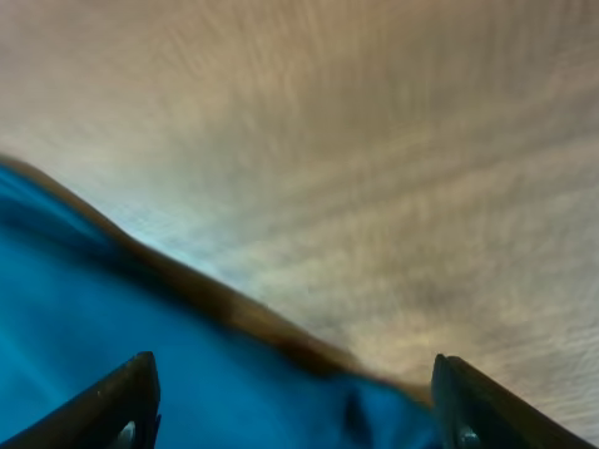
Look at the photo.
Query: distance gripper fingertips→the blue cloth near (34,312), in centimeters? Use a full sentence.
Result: Distance from the claw tips to the blue cloth near (34,312) is estimated at 16.6 cm.
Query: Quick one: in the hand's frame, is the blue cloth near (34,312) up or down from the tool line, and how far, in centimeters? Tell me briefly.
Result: The gripper should go 4.9 cm down.
